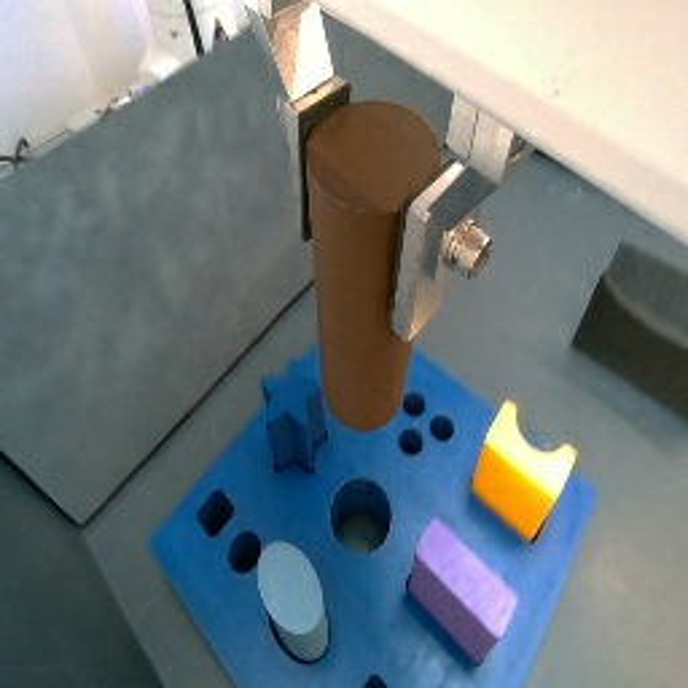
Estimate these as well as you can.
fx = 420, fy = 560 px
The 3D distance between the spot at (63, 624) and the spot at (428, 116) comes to 57.6 cm.
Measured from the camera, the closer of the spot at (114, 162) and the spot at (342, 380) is the spot at (342, 380).
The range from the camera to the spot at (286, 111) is 13.3 cm.
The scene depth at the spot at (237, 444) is 33.1 cm.
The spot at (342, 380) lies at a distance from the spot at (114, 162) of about 31.5 cm.
